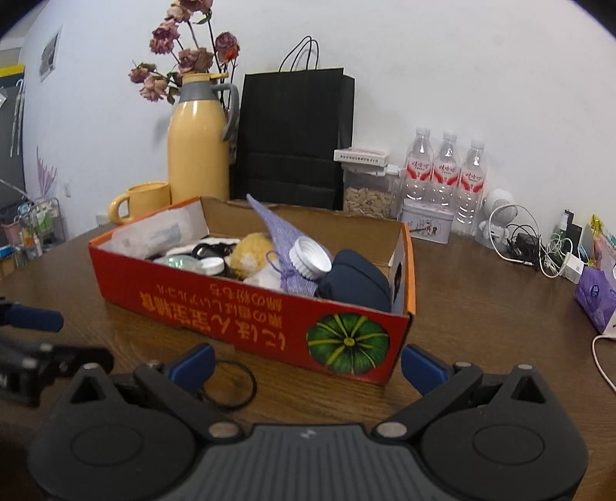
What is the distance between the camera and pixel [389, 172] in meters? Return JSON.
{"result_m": 0.498}
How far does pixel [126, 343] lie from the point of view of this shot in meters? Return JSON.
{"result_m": 0.223}
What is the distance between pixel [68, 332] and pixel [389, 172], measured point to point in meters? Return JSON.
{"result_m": 0.555}
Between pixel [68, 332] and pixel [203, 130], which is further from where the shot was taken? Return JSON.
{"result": "pixel [203, 130]"}
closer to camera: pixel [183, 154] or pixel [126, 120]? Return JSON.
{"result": "pixel [183, 154]"}
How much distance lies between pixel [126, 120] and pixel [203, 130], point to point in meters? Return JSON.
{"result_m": 0.692}
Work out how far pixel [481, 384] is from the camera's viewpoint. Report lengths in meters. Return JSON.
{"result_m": 0.078}
